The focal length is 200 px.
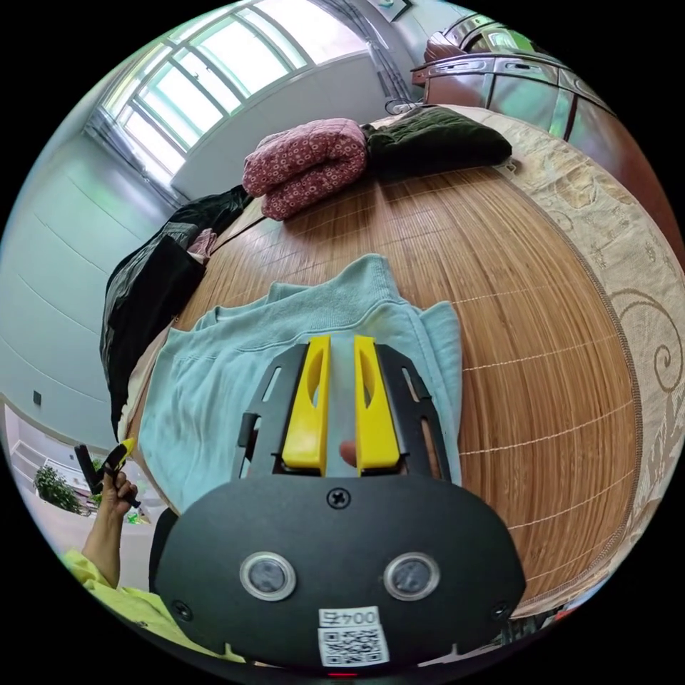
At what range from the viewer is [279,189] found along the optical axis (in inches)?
15.56

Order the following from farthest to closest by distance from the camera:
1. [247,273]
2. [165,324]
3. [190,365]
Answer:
[165,324], [247,273], [190,365]

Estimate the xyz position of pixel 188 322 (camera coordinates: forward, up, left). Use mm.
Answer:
(509, 85, 487)

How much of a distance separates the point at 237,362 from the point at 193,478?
0.684 ft

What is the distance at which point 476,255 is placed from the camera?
208mm

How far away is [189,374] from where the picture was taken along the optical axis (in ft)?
0.98

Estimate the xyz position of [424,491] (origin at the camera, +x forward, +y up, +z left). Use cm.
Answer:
(4.5, -4.1, -2.3)

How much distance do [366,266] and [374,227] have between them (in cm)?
14.9

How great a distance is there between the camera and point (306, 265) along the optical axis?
34.5cm

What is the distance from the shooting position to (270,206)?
423 mm

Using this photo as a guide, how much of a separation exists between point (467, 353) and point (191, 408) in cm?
40.5

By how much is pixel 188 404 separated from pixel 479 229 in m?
0.54

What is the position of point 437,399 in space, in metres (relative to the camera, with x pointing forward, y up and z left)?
(0.142, -0.040, -0.075)

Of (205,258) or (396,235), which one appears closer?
(396,235)

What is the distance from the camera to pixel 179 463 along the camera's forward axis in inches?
9.47

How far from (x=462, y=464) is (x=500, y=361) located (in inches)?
4.10

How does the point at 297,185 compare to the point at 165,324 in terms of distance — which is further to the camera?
the point at 165,324

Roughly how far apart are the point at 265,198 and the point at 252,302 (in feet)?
1.07

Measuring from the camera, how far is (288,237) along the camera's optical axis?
423 millimetres

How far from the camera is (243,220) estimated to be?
0.65 m

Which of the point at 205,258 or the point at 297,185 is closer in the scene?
the point at 297,185

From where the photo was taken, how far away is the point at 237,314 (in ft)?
1.22

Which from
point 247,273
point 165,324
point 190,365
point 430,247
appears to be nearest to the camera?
point 430,247
